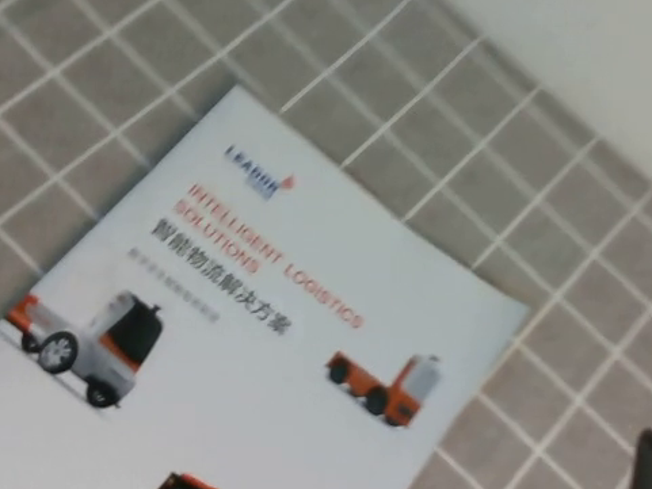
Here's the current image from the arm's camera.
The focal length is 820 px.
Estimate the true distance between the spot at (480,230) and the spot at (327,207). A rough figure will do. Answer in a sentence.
My estimate is 93 mm.
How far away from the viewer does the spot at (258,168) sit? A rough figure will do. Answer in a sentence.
That's 464 mm.
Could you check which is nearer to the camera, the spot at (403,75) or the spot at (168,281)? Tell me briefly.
the spot at (168,281)
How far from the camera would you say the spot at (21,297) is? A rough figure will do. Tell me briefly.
420 mm or so.
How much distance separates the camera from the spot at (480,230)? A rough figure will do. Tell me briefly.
Around 483 mm.
